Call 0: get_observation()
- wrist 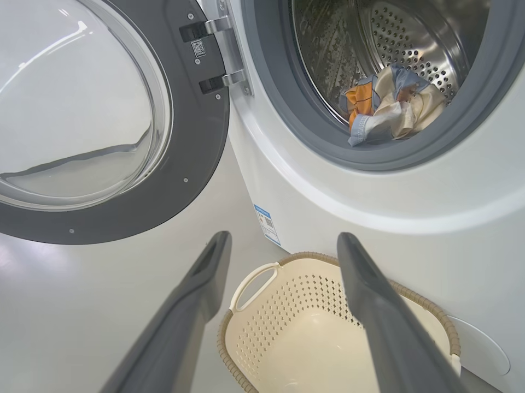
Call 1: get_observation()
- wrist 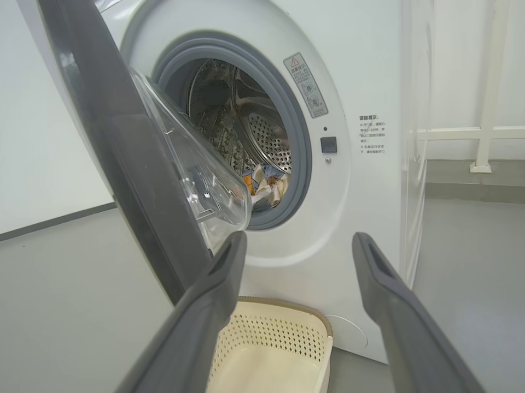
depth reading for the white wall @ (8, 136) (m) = 1.535
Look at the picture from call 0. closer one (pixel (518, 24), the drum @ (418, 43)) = pixel (518, 24)
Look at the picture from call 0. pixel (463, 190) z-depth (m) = 0.256
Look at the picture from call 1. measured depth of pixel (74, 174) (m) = 1.715
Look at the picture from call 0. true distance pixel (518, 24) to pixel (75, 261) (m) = 1.085
